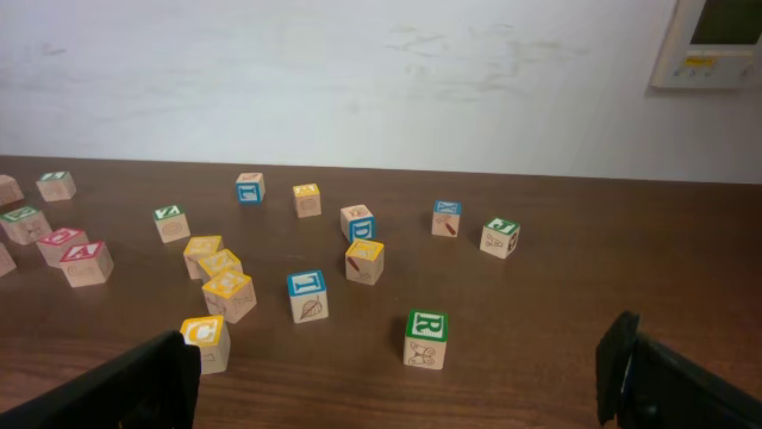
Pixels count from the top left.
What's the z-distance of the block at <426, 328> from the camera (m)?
0.288 m

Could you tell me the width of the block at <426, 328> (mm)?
29 mm

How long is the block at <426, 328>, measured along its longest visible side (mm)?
43 mm

